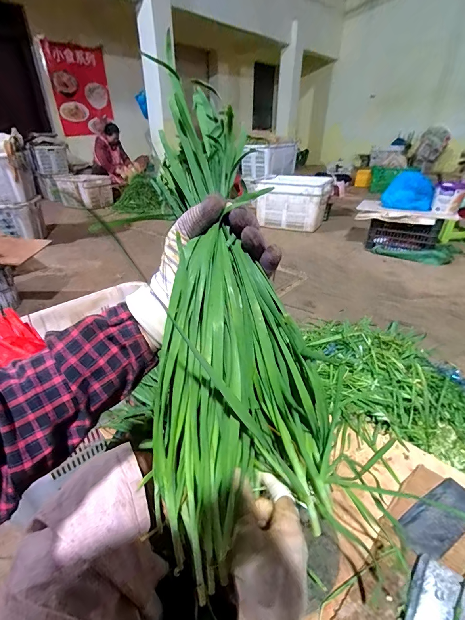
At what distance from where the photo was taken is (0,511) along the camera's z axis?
0.248 metres

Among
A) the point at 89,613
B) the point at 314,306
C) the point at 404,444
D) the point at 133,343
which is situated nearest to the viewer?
the point at 133,343

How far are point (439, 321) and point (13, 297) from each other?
81.32 inches

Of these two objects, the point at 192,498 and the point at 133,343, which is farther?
the point at 133,343

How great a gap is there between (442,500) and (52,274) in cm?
213.5

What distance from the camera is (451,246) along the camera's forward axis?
2.183 meters

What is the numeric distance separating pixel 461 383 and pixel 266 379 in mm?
1073

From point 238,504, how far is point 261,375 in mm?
116

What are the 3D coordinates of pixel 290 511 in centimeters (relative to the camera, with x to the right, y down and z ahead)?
(5.4, 18.9, 27.7)

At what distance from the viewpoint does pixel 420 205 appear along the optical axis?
6.727ft

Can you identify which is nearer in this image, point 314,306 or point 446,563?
point 446,563

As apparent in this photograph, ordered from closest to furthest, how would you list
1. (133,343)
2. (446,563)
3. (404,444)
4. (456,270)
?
(133,343) → (446,563) → (404,444) → (456,270)

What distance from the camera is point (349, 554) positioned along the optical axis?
1.489 ft

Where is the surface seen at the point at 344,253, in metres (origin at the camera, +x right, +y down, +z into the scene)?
(0.764, -0.368, 2.222)

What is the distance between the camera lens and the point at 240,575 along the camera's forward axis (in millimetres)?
228

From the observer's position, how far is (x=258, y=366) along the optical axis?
279 millimetres

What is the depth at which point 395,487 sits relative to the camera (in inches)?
21.65

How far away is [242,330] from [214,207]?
113 mm

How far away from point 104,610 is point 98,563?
1.99 inches

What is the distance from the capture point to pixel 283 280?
1.815m

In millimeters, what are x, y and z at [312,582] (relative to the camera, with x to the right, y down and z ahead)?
(116, 394, 420)

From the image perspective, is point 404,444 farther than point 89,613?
Yes

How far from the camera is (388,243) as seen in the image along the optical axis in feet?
7.085
